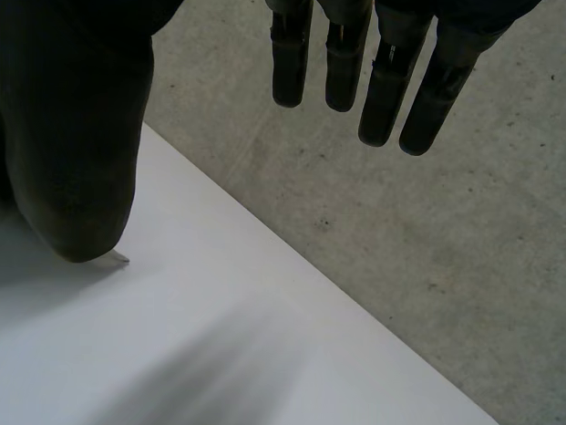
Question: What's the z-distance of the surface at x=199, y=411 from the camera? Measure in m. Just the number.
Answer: 0.294

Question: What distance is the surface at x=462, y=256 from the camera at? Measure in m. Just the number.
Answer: 0.561

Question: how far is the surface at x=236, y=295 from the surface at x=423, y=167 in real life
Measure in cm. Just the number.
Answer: 35.1

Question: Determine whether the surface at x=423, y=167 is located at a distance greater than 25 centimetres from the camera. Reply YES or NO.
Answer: YES

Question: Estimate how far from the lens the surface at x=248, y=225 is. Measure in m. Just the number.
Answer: 0.638

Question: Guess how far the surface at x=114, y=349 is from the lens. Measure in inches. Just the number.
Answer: 11.4

